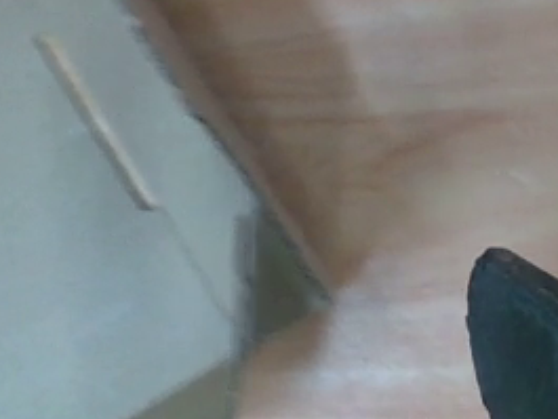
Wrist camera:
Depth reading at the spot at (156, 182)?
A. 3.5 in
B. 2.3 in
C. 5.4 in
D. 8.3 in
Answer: D.
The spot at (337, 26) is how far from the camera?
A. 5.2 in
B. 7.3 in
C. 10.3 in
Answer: B.
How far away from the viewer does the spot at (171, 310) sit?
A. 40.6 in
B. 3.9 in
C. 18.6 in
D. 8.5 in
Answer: D.
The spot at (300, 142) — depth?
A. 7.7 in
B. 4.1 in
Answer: A.
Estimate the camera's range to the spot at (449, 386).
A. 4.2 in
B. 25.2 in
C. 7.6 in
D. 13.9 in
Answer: C.
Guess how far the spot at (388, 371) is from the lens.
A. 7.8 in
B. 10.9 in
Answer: A.
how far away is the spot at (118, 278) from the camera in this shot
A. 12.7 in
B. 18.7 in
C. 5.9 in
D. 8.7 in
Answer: D.
